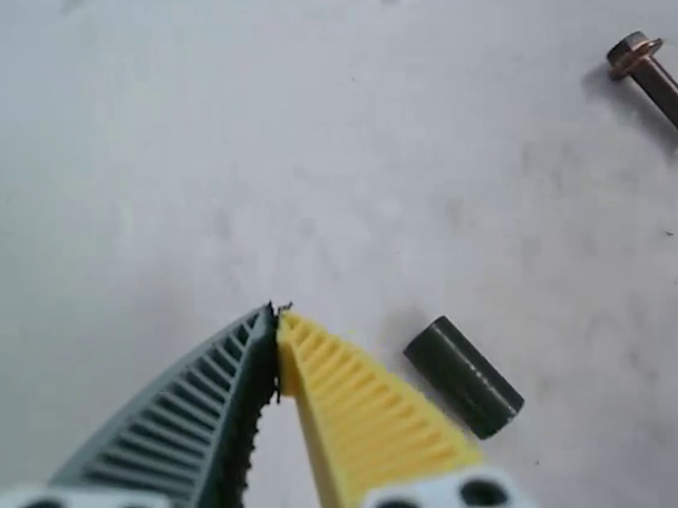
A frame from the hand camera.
[INFO] the loose black sleeve at [465, 376] span across: 17 millimetres
[INFO] shallower of the loose black sleeve at [465, 376] and the loose bolt at [654, 75]: the loose black sleeve
